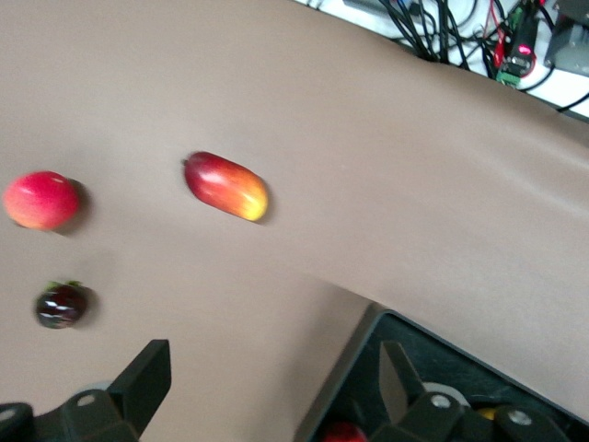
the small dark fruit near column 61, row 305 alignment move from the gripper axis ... Left 11.8 in and down 2.7 in.
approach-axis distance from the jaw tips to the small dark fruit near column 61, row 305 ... 11.5 in.
